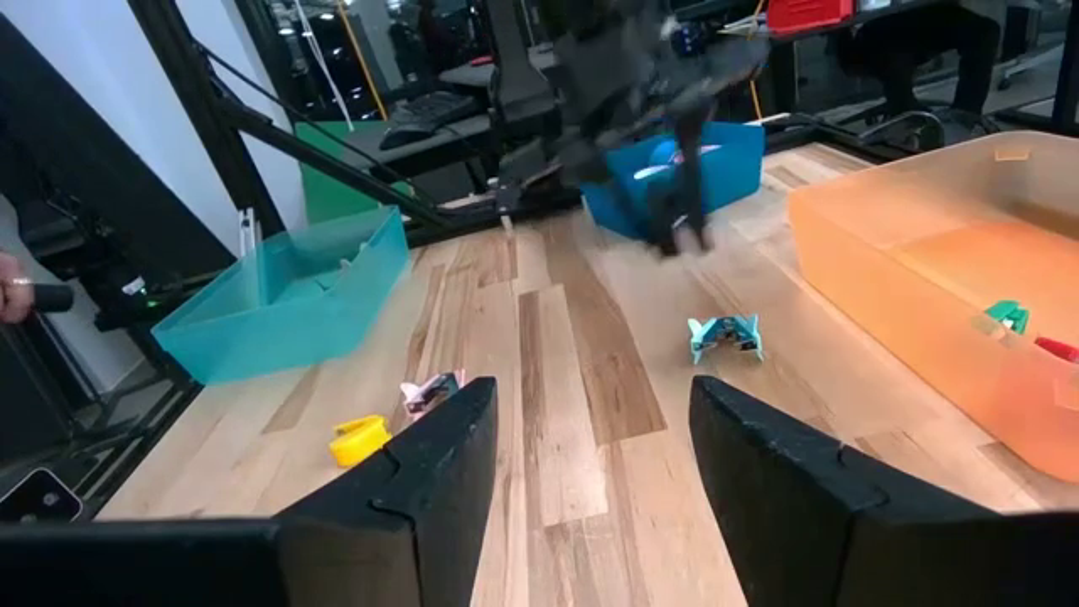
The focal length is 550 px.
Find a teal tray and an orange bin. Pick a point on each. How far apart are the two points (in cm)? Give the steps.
Teal tray: pixel (282, 314), depth: about 48.4 cm
Orange bin: pixel (934, 235), depth: about 43.6 cm
Difference across the image: about 55.3 cm
Depth difference = 48.4 - 43.6 = 4.8 cm
Distance = sqrt(difference across the image^2 + depth difference^2) = sqrt(55.3^2 + 4.8^2) = 55.5 cm
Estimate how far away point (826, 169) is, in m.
0.618
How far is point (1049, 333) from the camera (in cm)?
31.1
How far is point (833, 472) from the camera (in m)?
0.067
